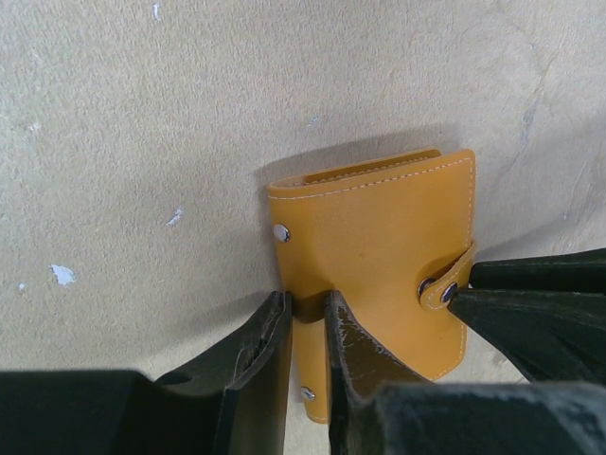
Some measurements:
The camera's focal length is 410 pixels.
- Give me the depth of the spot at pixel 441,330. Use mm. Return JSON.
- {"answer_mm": 174}
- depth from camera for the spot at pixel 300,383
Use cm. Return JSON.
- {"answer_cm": 17.4}
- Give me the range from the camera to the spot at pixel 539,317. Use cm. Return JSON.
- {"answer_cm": 13.6}
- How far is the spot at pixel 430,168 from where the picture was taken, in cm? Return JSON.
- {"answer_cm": 14.5}
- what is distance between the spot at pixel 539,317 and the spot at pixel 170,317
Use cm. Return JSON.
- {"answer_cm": 12.9}
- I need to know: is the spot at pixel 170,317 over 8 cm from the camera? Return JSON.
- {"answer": true}
